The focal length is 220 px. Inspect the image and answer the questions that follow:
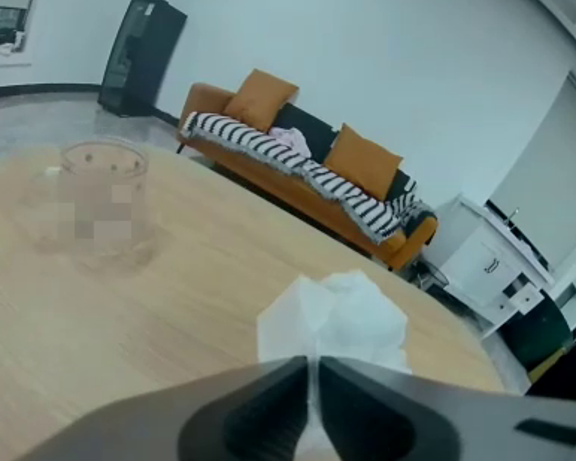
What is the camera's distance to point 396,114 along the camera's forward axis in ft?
4.872

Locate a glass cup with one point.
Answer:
(105, 199)

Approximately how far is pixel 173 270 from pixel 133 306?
0.195 ft

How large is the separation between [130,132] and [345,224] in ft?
5.670

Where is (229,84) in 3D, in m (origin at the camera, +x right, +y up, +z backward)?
(-0.514, 1.238, -1.740)

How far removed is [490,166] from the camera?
4.525ft

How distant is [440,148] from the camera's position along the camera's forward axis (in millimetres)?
1467

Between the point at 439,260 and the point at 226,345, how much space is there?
5.379 feet

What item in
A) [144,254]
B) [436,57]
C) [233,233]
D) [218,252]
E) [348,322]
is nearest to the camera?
[348,322]

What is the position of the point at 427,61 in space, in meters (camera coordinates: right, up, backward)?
(0.980, 1.272, -1.272)

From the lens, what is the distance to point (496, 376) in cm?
30.3

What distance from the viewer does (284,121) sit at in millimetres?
1628

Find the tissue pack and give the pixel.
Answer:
(339, 321)

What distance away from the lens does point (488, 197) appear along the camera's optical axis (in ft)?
4.811

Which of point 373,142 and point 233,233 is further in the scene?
point 373,142

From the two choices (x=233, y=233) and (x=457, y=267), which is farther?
(x=457, y=267)

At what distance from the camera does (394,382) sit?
0.067m

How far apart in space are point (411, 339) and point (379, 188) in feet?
4.467

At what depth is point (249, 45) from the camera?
1.572 m
